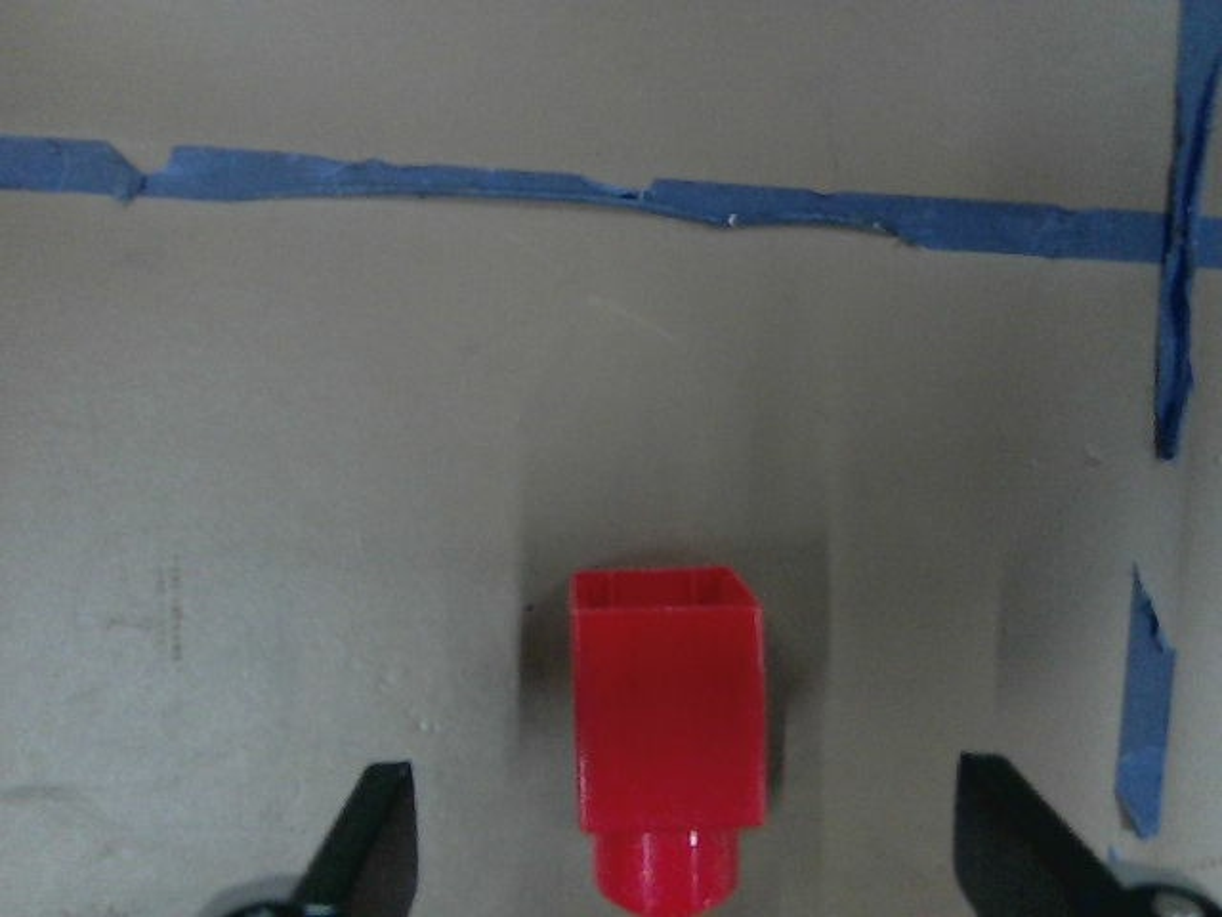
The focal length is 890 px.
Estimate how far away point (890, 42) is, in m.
0.171
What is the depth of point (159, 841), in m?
0.175
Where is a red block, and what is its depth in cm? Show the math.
Pixel: (669, 640)
Endpoints: (578, 746), (765, 739)
Span in pixels = √((765 − 578)² + (746 − 739)²) = 187 px
Physical span ≈ 3.0 cm
Distance from the camera = focal length × physical span ÷ span in pixels = 890 × 3.0 ÷ 187 = 14.3 cm
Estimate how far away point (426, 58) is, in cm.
16.7
